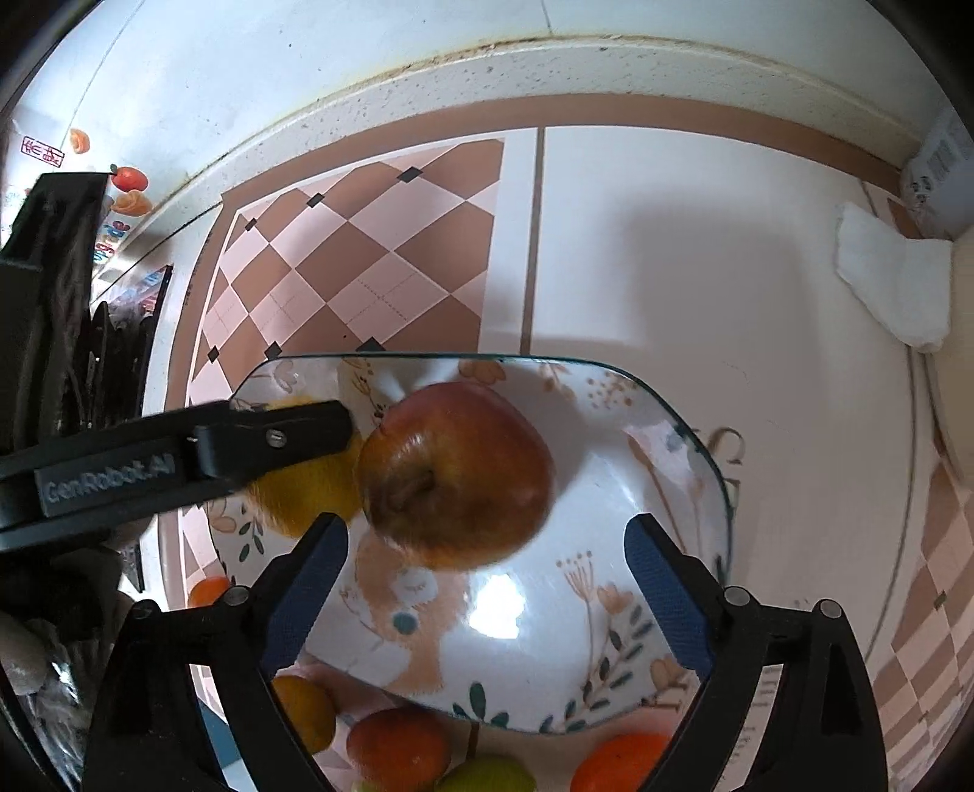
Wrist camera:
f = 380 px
The yellow fruit at (305, 705) is not as close as the dark red apple at (455, 471) to which side edge of the photo, right or left?
1. left 2. right
=> 2
A crop window is centered on the yellow fruit at (305, 705). To re-center it on the dark red apple at (455, 471), which way should it slide, right or left?
1. left 2. right
=> 2
Suppose a lens blur is added that grows stronger with distance from the camera. Which of the dark red apple at (455, 471) or the yellow fruit at (305, 705) would be more blurred?
1. the yellow fruit 2. the dark red apple
=> 1
